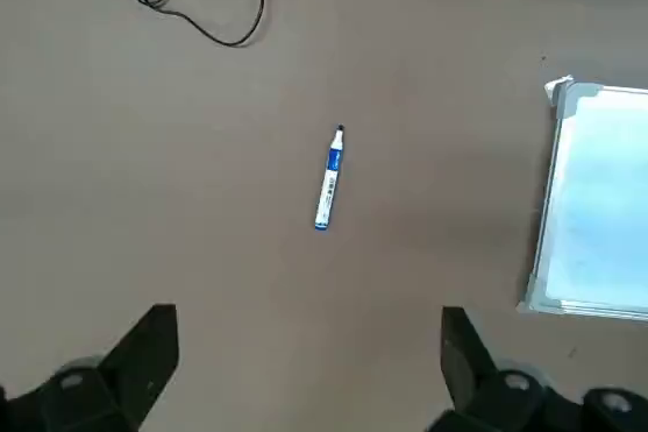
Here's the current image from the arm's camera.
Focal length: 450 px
1. Along the approach direction, how far is the marker past the fingertips in inches? No need to be exact. Just the number.
17
